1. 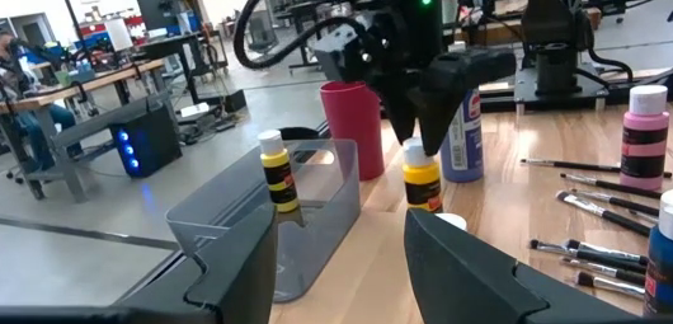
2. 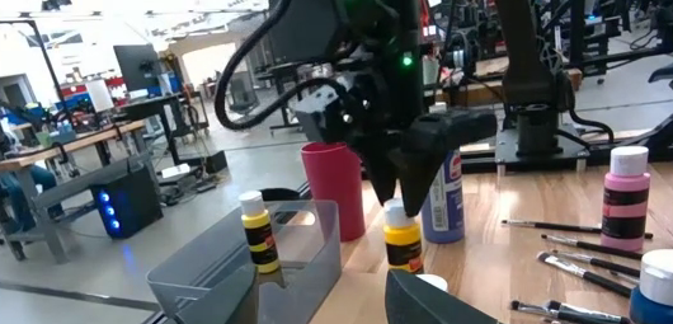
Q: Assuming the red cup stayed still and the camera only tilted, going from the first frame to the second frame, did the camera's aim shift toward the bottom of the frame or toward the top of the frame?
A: toward the top of the frame
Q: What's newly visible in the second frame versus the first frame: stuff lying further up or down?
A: up
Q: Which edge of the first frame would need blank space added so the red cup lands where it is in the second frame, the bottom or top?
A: top
